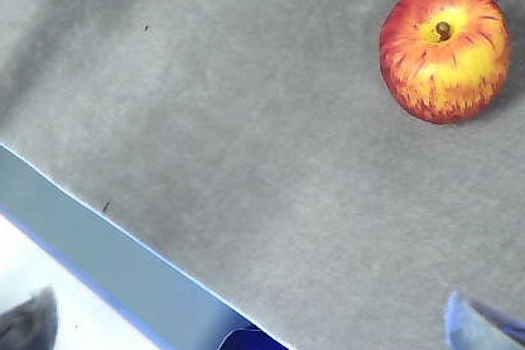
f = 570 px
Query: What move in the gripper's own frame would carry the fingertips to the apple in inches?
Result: Right: 3.9 inches; up: 1.4 inches; forward: 7.4 inches
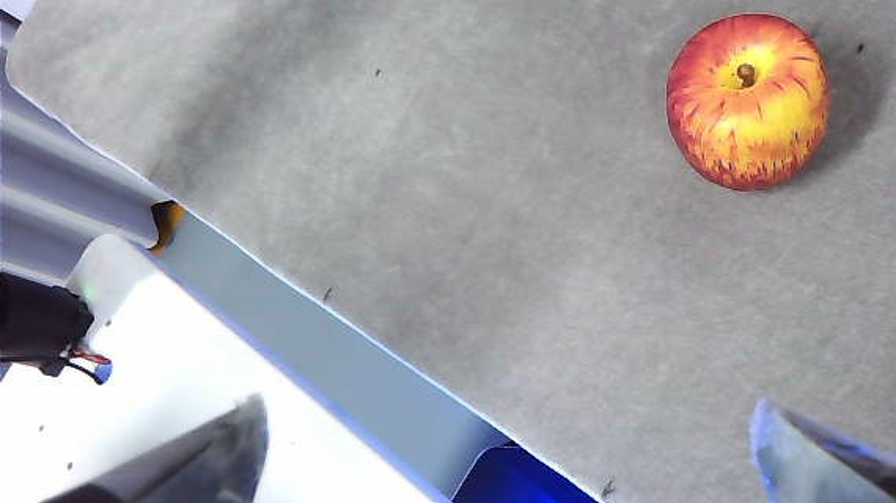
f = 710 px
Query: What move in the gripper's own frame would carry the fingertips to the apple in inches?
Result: Right: 3.9 inches; up: 1.4 inches; forward: 7.4 inches
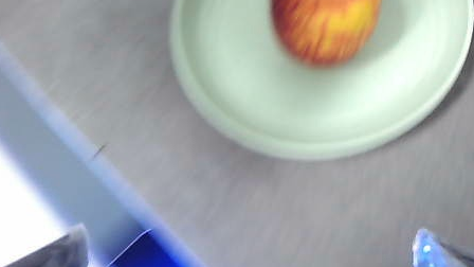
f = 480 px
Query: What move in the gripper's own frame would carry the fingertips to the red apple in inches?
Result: Right: 1.6 inches; up: 2.1 inches; forward: 6.7 inches
